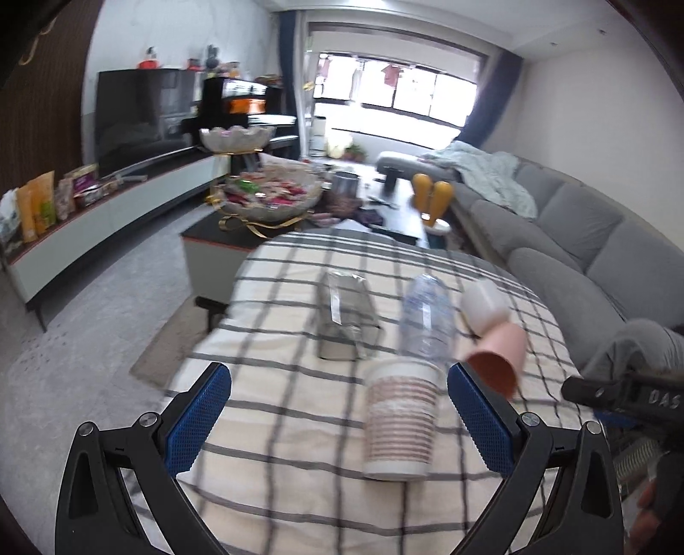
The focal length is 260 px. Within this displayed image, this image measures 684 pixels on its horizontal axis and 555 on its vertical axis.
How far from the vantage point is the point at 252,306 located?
32.5 cm

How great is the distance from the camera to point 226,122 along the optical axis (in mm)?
1806

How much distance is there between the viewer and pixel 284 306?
0.33 m

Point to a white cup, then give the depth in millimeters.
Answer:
[485, 303], 324 millimeters

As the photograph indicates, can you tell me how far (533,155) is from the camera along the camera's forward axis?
6.558ft

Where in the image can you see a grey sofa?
[577, 231]

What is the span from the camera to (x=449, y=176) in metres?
2.12

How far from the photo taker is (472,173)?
6.320 ft

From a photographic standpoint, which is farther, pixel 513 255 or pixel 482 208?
pixel 482 208

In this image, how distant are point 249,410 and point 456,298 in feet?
1.15

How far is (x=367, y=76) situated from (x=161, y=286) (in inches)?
171.83

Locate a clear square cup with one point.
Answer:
(346, 316)

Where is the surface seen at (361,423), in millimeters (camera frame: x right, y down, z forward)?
(21, 124, 222)

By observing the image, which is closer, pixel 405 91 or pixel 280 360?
pixel 280 360

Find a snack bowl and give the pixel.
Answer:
(274, 197)

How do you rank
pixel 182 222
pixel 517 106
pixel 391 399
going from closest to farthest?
pixel 391 399, pixel 182 222, pixel 517 106

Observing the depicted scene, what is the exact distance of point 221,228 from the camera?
0.67 metres

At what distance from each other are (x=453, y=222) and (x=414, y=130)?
2.75m

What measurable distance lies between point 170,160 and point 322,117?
3.24 metres

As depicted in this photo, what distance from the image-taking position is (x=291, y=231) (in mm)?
700

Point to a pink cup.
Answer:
(498,357)

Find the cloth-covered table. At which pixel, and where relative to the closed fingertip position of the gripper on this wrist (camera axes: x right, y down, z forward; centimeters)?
(274, 299), offset (-8.6, -2.2, 21.0)

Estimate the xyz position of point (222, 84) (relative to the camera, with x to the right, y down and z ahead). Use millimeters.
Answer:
(-999, -1762, 1567)
